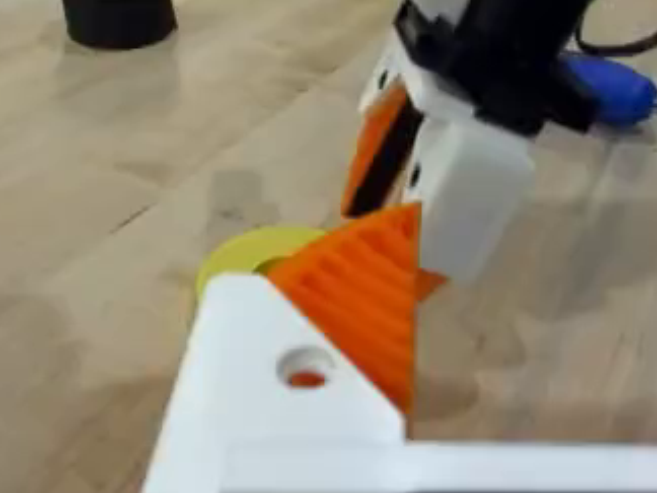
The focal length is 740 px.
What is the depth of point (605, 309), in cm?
40.2
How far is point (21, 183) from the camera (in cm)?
44.0
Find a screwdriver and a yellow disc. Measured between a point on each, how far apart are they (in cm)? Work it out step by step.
Screwdriver: pixel (633, 100), depth ≈ 53.6 cm
Yellow disc: pixel (264, 246), depth ≈ 39.3 cm
Offset across the image ≈ 25.9 cm
Depth offset = 53.6 − 39.3 = 14.3 cm
Straight-line distance = √(offset across the image² + depth offset²) = √(25.9² + 14.3²) = 29.6 cm
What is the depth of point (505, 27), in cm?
25.6
